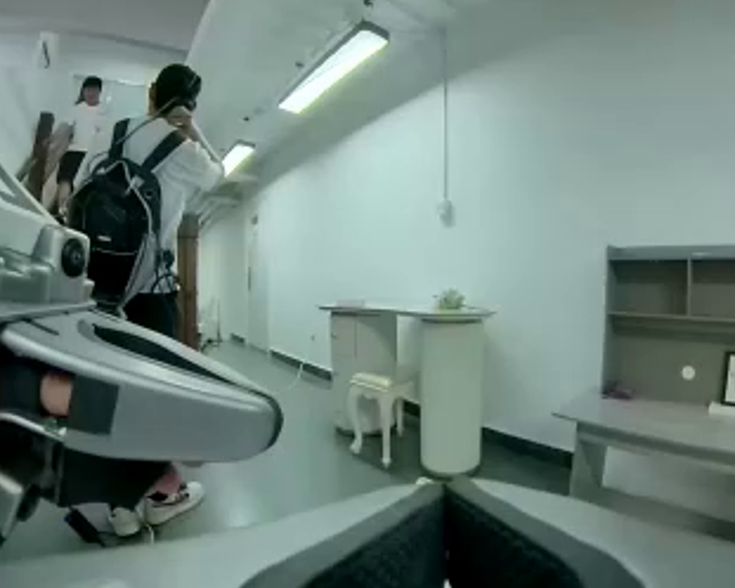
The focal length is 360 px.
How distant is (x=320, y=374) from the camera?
3.58 m

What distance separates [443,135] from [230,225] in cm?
530.5

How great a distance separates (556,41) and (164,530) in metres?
2.83

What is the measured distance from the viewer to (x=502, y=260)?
1.80 m

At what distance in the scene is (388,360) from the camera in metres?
2.16

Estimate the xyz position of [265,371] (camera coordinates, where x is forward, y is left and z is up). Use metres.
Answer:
(3.850, 1.106, -0.827)

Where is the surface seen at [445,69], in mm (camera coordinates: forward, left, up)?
(2133, -464, 1508)

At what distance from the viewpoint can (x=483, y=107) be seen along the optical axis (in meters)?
1.88

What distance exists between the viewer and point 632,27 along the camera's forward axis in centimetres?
113.0

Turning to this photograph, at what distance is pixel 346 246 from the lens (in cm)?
312.5

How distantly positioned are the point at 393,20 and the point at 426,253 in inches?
66.21

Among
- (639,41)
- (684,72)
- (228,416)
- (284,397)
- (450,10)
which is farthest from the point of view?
(284,397)

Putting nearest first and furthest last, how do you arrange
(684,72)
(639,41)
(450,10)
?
(684,72) → (639,41) → (450,10)

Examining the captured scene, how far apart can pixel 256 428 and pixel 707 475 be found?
1.67 meters

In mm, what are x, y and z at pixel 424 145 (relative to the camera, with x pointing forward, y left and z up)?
(2304, -356, 1011)

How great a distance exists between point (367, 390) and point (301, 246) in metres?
2.48

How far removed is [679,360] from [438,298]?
109.6cm

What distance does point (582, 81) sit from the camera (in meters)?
1.36

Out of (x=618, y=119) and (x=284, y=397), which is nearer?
(x=618, y=119)

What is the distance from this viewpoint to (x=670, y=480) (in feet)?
3.34

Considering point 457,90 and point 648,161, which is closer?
point 648,161

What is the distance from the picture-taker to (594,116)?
1333 millimetres

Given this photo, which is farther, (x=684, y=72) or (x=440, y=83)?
(x=440, y=83)
